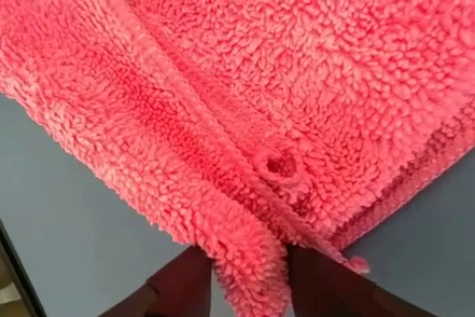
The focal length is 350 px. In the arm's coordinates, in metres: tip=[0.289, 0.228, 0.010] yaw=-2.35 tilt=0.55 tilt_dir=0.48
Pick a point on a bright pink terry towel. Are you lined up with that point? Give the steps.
Bright pink terry towel: at (265, 116)
Going straight down, the gripper lands at: (248, 255)
Offset right in the image ≈ 0.002 m
Offset up in the image ≈ 0.042 m
Image right, in the arm's axes = (cos(yaw), sin(yaw)) = (cos(-2.35), sin(-2.35)) = (-0.703, -0.711)
Image up, in the arm's axes = (-sin(yaw), cos(yaw)) = (0.711, -0.703)
Move = offset right × image right + offset up × image up = 0.002 × (-0.703, -0.711) + 0.042 × (0.711, -0.703) = (0.028, -0.031) m
New position = tip + move = (0.289, 0.228) + (0.028, -0.031) = (0.317, 0.197) m
Distance to move = √(0.028² + (-0.031)²) = 0.042 m
Lined up (within 0.02 m)? 0.042 ≥ 0.02, so no
